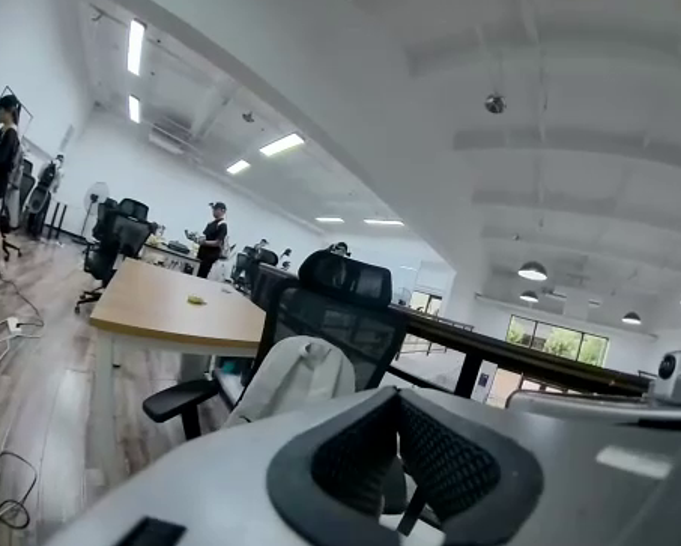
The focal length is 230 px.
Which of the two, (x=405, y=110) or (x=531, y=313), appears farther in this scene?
(x=531, y=313)

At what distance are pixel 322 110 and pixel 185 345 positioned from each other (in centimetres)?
182.7

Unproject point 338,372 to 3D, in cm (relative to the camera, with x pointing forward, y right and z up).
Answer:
(59.5, -1.0, -27.0)

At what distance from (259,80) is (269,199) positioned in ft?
15.841

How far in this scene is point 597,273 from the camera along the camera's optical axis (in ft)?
10.360

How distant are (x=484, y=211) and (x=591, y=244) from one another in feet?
8.003

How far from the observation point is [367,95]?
1.830 metres

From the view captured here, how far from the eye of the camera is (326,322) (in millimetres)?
822

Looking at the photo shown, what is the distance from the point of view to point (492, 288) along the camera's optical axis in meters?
5.123

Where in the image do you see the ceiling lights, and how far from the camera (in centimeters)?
[532,271], 280.9 centimeters

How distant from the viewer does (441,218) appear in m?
3.360

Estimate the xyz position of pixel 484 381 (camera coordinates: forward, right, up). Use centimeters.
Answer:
(492.5, 375.9, -297.3)

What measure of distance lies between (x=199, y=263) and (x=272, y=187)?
11.017 ft

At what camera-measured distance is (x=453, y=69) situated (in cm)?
178.1

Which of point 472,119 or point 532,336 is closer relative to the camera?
point 472,119

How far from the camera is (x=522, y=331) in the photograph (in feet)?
14.767

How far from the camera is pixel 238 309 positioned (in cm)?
118.9

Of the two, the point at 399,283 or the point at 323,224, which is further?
the point at 323,224
